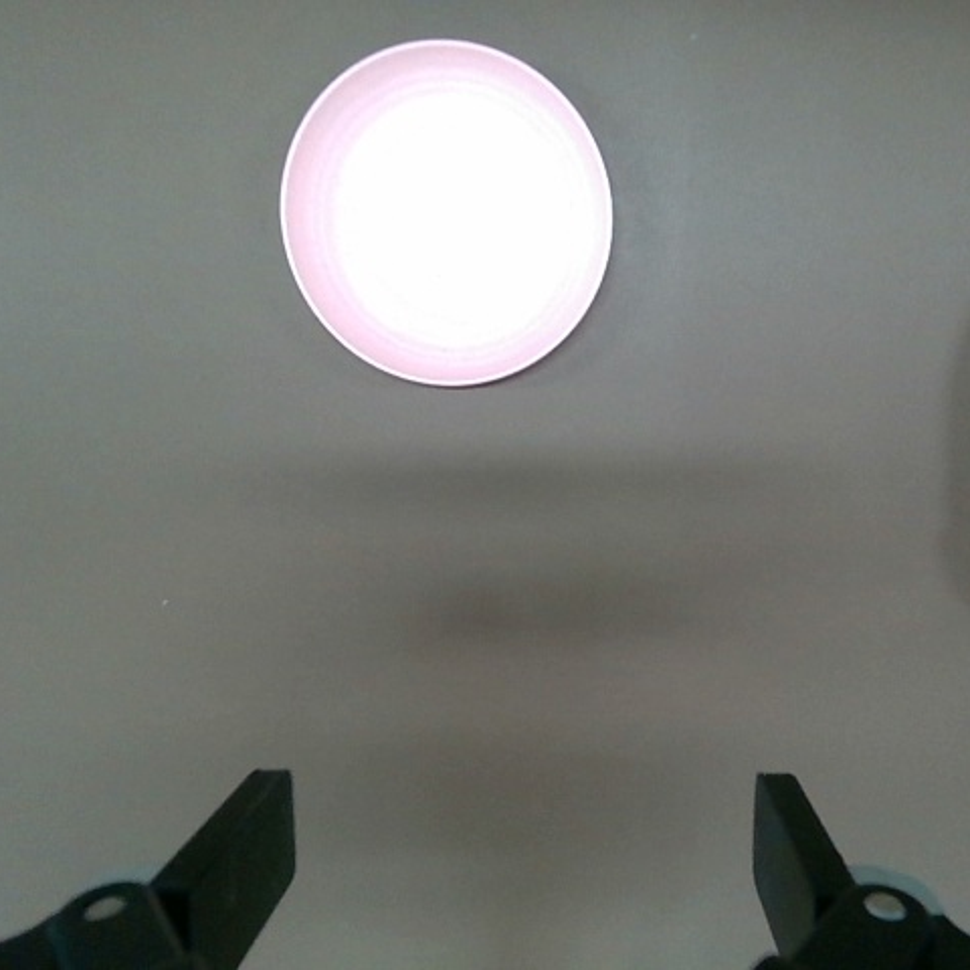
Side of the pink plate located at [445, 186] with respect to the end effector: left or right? left
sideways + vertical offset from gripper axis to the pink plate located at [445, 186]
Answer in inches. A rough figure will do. 3 in to the left, 9 in up
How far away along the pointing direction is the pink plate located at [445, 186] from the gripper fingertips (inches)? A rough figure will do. about 13 in
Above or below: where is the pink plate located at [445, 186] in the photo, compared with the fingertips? above
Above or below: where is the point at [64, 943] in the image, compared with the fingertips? below
